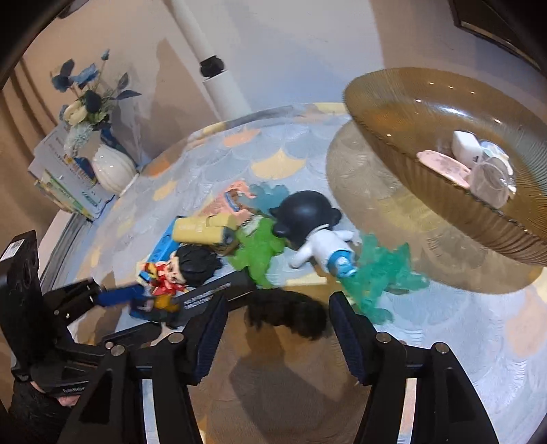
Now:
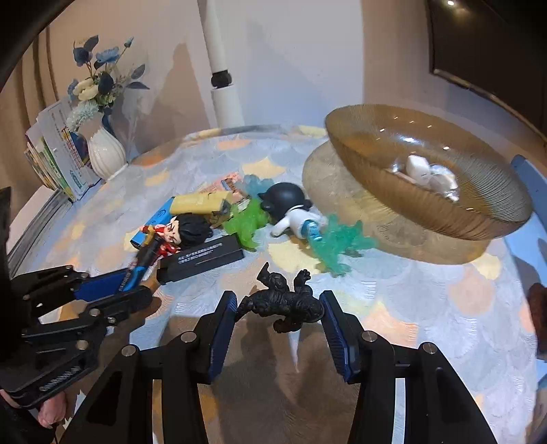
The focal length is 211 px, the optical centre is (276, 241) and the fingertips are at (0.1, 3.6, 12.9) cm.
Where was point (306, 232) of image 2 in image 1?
[335, 270]
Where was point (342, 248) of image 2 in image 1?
[383, 288]
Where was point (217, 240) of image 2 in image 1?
[225, 279]
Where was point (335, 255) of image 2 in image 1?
[374, 298]
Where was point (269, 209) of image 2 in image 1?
[284, 234]
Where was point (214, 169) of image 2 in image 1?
[219, 174]
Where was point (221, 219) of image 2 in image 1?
[228, 247]
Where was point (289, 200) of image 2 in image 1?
[309, 218]
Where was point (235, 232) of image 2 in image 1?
[246, 266]
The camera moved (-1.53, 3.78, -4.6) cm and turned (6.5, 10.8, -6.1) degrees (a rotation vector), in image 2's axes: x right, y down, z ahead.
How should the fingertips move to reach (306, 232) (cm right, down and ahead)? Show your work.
Match in image 1: (335, 270)
Lens distortion: small
With the camera's turn undone = (335, 270) rotated by (-6.5, -10.8, 6.1) degrees = (290, 298)
Disparity in y = 298 − 232 = 66 px
Pixels from centre = 298 − 241 = 57 px
Depth = (focal length × move down − pixels from centre × move ahead) ÷ disparity = (211 × 3.78 − 57 × (-4.6)) ÷ 66 = (797.58 − (-262.2)) ÷ 66 = 1059.78 ÷ 66 = 16.1 cm
Right of the camera = (x − centre x) × depth ÷ focal length = (306 − 276) × 16.1 ÷ 211 = 2.3 cm
Down from the camera = (y − centre y) × depth ÷ focal length = (232 − 241) × 16.1 ÷ 211 = -0.7 cm
Offset = (right, down, depth) − fingertips = (2.3, -0.7, 16.1) − (0.1, 3.6, 12.9) = (2.2, -4.3, 3.2) cm
Between the fingers? no
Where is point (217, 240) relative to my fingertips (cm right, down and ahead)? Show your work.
Match in image 1: (225, 279)
Lens distortion: small
With the camera's turn undone = (225, 279) rotated by (-6.5, -10.8, 6.1) degrees = (173, 299)
Disparity in y = 299 − 240 = 59 px
Pixels from centre = 299 − 241 = 58 px
Depth = (focal length × move down − pixels from centre × move ahead) ÷ disparity = (211 × 3.78 − 58 × (-4.6)) ÷ 59 = (797.58 − (-266.8)) ÷ 59 = 1064.38 ÷ 59 = 18.0 cm
Right of the camera = (x − centre x) × depth ÷ focal length = (217 − 276) × 18.0 ÷ 211 = -5.0 cm
Down from the camera = (y − centre y) × depth ÷ focal length = (240 − 241) × 18.0 ÷ 211 = -0.1 cm
Offset = (right, down, depth) − fingertips = (-5.0, -0.1, 18.0) − (0.1, 3.6, 12.9) = (-5.1, -3.7, 5.1) cm
Between the fingers? no
